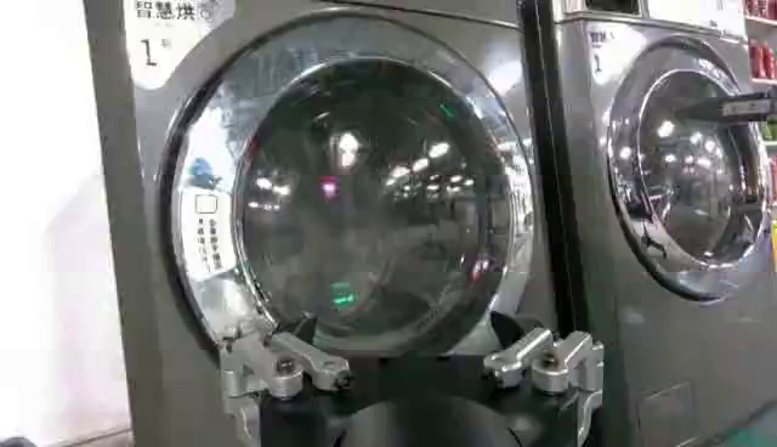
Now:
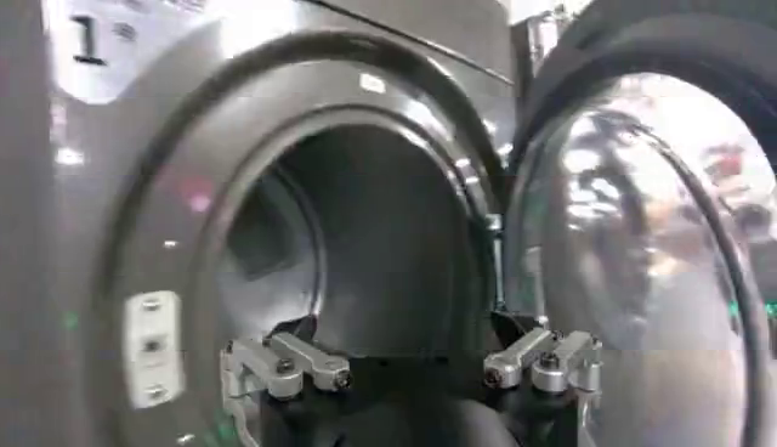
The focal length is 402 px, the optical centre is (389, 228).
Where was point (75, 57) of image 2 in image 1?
[145, 64]
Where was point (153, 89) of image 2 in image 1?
[186, 76]
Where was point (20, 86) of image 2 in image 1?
[120, 85]
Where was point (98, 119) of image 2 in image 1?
[157, 98]
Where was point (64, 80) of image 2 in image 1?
[139, 78]
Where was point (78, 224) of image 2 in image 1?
[150, 158]
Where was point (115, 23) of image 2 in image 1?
[163, 40]
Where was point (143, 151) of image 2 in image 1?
[183, 114]
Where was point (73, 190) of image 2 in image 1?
[147, 139]
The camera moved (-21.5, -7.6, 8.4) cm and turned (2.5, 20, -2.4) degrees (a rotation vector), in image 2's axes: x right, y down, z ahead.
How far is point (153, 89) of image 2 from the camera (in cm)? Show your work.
Match in image 1: (186, 76)
Lens distortion: small
Corrected for the turn = (186, 76) rotated by (-2.5, -20, 2.4) degrees = (-23, 40)
Disparity in x = -23 - 153 = -176 px
Pixels from centre = -23 - 389 = -412 px
Depth = (focal length * move right - pixels from centre * move ahead) / disparity = (402 * (-21.5) - (-412) * 8.4) / (-176) = (-8643 - (-3460.8)) / (-176) = -5182.2 / (-176) = 29.4 cm
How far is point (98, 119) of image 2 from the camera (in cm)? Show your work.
Match in image 1: (157, 98)
Lens distortion: small
Corrected for the turn = (157, 98) rotated by (-2.5, -20, 2.4) degrees = (-74, 61)
Disparity in x = -74 - 98 = -172 px
Pixels from centre = -74 - 389 = -463 px
Depth = (focal length * move right - pixels from centre * move ahead) / disparity = (402 * (-21.5) - (-463) * 8.4) / (-172) = (-8643 - (-3889.2)) / (-172) = -4753.8 / (-172) = 27.6 cm
